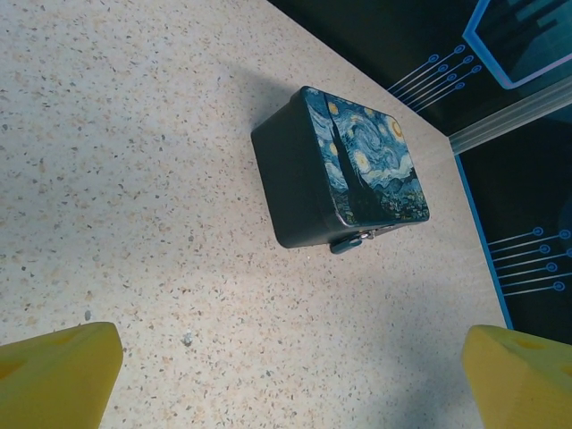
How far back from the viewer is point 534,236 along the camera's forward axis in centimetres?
69.9

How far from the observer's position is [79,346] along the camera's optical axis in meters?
0.077

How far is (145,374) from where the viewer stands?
0.207 meters

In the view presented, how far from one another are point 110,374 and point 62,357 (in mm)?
22

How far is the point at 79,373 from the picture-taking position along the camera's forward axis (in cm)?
7.8

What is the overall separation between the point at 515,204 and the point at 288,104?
2.150 feet

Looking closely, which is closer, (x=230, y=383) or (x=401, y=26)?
(x=230, y=383)

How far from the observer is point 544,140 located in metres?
0.718

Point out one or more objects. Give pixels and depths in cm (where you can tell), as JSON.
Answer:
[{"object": "swirl-painted tin", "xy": [357, 170], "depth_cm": 31.0}, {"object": "padlock", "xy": [349, 241]}]

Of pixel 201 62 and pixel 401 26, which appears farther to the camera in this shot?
pixel 401 26

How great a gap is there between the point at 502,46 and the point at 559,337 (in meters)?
0.537

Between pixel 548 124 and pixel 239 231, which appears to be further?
pixel 548 124

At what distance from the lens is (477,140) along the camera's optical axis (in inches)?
31.45

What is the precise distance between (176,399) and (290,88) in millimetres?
345

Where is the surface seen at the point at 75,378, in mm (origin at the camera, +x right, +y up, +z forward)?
(-46, -36, 76)

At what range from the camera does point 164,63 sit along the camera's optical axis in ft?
0.985

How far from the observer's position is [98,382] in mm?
84

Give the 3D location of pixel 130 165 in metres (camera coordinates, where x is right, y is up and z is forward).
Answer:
(-0.111, 0.034, 0.247)
